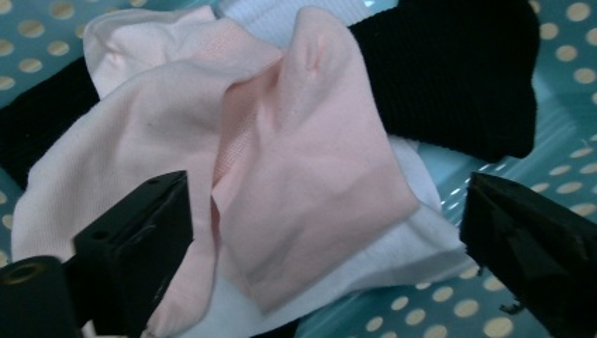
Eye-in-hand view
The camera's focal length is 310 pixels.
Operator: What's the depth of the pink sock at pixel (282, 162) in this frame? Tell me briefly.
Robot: The pink sock at pixel (282, 162) sits 13.6 centimetres from the camera.
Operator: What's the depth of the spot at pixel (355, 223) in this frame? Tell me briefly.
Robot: The spot at pixel (355, 223) sits 13.6 centimetres from the camera.
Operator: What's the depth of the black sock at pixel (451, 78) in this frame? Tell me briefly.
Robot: The black sock at pixel (451, 78) sits 15.3 centimetres from the camera.
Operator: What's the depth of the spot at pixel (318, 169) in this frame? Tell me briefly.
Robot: The spot at pixel (318, 169) sits 13.5 centimetres from the camera.
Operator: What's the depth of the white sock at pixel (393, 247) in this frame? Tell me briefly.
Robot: The white sock at pixel (393, 247) sits 13.5 centimetres from the camera.
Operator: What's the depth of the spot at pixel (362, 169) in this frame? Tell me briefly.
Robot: The spot at pixel (362, 169) sits 13.3 centimetres from the camera.
